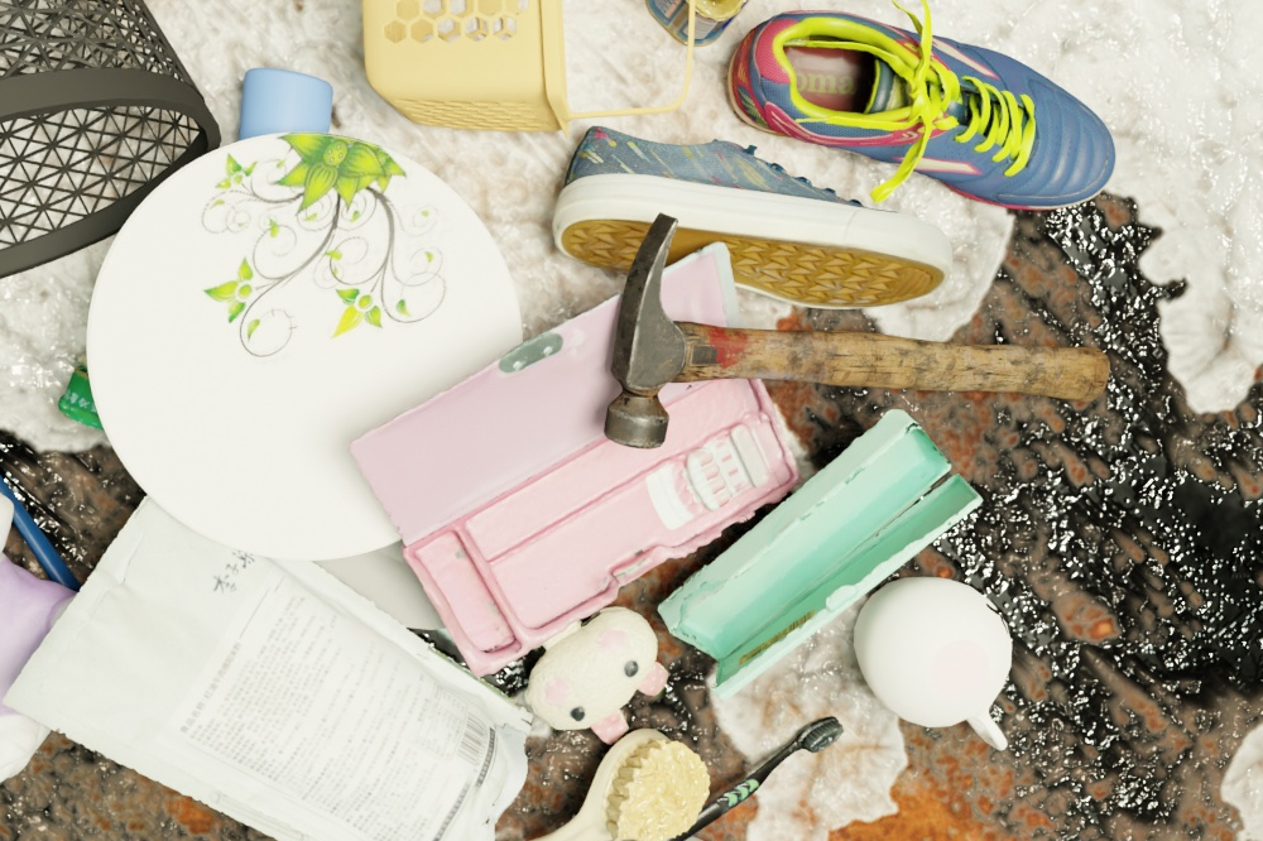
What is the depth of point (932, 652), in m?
0.67
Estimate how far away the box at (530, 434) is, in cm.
65.8
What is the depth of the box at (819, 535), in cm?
66.9
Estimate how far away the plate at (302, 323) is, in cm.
63.3
